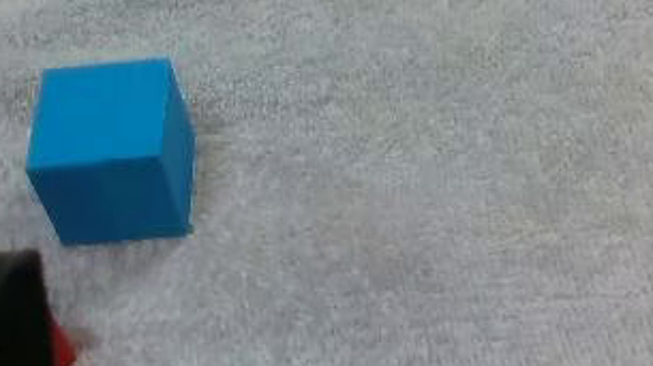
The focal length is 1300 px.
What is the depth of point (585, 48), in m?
0.428
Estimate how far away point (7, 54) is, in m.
0.455
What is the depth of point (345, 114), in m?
0.420
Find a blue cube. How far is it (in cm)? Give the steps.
Position in the image: (108, 148)
Opposite edges: (102, 65), (118, 242)
Apparent span = sqrt((118 - 102)**2 + (242 - 65)**2) = 178 px
Real span ~ 5.3 cm
Distance from the camera = focal length * real span / apparent span = 1300 * 5.3 / 178 = 38.7 cm
